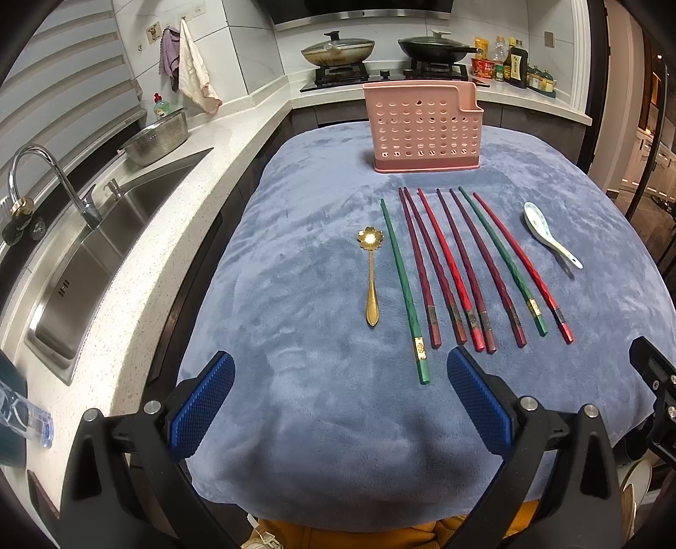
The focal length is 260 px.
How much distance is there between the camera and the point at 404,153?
0.37 m

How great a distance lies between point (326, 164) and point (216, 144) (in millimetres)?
316

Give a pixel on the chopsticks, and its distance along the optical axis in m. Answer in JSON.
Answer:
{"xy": [454, 271], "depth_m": 0.245}

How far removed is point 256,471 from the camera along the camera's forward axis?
0.499 feet

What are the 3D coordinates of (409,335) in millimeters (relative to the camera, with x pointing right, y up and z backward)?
(61, -53, -215)

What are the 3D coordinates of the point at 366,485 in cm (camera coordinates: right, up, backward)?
(2.0, -14.9, -13.8)

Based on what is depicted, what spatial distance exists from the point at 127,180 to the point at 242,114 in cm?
45.1

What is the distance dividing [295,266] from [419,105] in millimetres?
285

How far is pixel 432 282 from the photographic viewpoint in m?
0.25

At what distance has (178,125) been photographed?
60.9 centimetres

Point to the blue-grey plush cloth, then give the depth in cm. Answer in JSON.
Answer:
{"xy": [296, 422], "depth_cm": 17.9}

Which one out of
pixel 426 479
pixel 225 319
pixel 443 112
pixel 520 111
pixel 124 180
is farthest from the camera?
pixel 520 111

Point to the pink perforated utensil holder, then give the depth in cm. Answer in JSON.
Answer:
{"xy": [425, 127], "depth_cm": 32.8}

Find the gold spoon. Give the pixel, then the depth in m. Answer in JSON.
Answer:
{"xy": [371, 275], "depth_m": 0.260}

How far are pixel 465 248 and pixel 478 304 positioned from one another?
7.5 centimetres

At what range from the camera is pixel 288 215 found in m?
0.36

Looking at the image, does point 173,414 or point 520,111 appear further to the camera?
point 520,111

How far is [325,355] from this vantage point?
8.50 inches

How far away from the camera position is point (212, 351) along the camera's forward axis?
23.0 cm

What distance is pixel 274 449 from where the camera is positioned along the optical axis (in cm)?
16.5

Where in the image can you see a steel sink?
(85, 262)

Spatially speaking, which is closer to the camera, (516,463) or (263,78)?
(516,463)
